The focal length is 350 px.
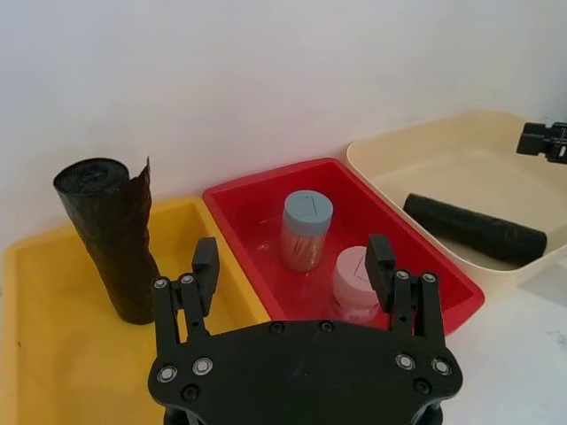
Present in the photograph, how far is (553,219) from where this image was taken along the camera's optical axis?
0.495 m

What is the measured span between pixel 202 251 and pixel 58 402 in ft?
0.759

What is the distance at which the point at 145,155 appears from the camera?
34.3 centimetres

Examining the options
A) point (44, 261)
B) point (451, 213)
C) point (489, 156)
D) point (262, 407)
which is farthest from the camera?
point (489, 156)

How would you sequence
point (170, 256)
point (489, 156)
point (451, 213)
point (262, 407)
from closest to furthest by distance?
point (262, 407) → point (170, 256) → point (451, 213) → point (489, 156)

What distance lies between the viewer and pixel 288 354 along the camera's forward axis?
10.2 centimetres

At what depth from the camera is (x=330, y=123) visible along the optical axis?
433 mm

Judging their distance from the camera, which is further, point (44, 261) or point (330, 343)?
point (44, 261)

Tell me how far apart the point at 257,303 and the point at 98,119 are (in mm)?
209

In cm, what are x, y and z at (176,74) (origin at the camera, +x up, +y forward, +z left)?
(12.6, 31.0, 9.6)

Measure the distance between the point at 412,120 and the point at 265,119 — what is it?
0.797 ft

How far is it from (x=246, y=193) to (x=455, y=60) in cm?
34.1

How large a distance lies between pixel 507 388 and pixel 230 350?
0.327 metres

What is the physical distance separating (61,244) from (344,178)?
310 mm

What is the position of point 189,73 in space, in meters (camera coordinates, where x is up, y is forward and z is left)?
(0.130, 0.314, 0.086)

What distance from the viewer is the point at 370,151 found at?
49.1cm

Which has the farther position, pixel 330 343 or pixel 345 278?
pixel 345 278

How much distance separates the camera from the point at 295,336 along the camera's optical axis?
0.107 metres

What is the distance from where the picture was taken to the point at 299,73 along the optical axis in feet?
1.209

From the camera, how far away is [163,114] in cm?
32.7

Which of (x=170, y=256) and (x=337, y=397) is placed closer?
(x=337, y=397)

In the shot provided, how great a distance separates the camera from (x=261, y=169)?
1.398 feet

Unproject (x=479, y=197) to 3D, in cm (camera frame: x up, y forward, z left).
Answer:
(2.8, 51.9, -29.2)
